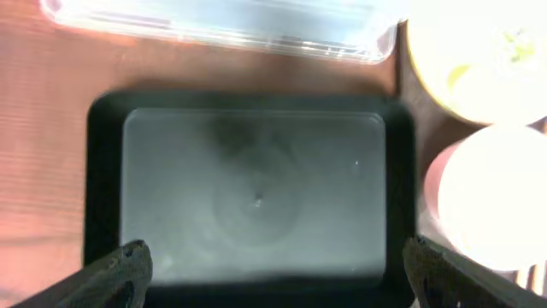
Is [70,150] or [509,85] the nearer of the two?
[70,150]

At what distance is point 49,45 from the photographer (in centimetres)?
25.3

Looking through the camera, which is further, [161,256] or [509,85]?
[509,85]

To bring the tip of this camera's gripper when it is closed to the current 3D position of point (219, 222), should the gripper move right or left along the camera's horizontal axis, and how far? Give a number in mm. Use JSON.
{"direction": "left", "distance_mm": 51}

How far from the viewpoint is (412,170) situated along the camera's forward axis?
0.818ft

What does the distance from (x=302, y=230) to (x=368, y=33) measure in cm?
19.9

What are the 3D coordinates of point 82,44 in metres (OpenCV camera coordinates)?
(-0.180, -0.103, 0.255)

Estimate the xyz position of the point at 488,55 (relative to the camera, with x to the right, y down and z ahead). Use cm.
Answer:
(22.1, -10.3, 28.5)

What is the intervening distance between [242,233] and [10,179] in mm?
212

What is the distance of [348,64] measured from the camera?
274mm

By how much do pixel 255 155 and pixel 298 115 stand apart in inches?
2.20

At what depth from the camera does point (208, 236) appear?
254 mm

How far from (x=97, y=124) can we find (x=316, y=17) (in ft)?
0.70

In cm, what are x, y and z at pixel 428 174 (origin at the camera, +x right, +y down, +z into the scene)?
(15.0, 1.9, 27.0)

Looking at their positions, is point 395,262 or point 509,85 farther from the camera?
point 509,85

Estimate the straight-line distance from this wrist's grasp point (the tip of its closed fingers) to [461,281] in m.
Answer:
0.06

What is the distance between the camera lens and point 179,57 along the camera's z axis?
26.2 cm

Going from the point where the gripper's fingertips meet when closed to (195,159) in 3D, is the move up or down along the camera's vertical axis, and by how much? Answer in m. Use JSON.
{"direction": "up", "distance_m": 0.029}

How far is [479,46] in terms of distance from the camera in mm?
284

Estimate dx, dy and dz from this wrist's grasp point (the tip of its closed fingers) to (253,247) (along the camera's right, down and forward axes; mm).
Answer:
(-20, 52, 162)

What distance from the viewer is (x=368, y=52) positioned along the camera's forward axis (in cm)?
27.2

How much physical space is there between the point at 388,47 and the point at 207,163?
0.689 feet

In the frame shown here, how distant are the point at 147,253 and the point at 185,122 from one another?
0.585ft

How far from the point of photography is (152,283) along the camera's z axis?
25.0cm

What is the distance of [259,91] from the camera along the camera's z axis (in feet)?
0.87
